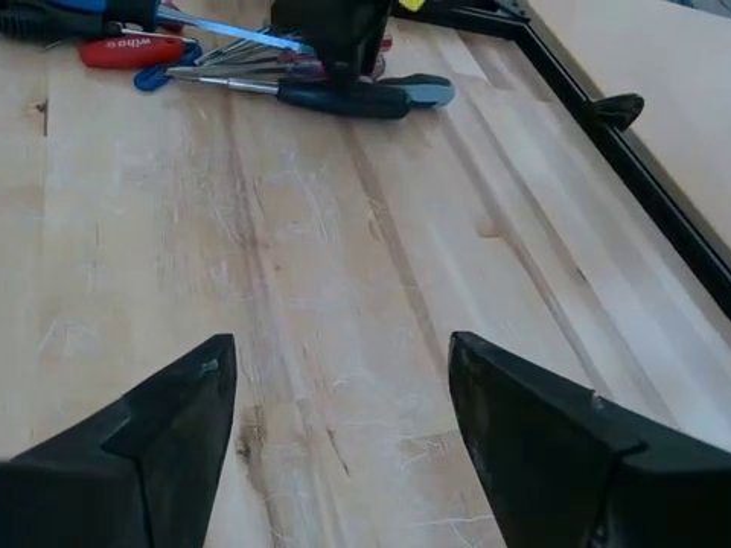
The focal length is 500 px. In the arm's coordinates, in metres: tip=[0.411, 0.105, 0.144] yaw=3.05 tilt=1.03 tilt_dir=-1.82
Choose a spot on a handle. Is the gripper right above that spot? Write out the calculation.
Handle: at (360, 101)
Spot straight below the gripper: (240, 504)
Offset right in the picture ≈ 0.072 m
Offset up in the picture ≈ 0.306 m
Picture right, in the arm's axes = (cos(yaw), sin(yaw)) = (cos(3.05), sin(3.05)) = (-0.996, 0.091)
Picture up, in the arm's axes = (-sin(yaw), cos(yaw)) = (-0.091, -0.996)
Move = offset right × picture right + offset up × picture up = 0.072 × (-0.996, 0.091) + 0.306 × (-0.091, -0.996) = (-0.100, -0.298) m
Target = tip + move = (0.411, 0.105) + (-0.100, -0.298) = (0.311, -0.193) m
Distance to move = √((-0.100)² + (-0.298)²) = 0.314 m
Lined up (within 0.02 m)? 0.314 ≥ 0.02, so no
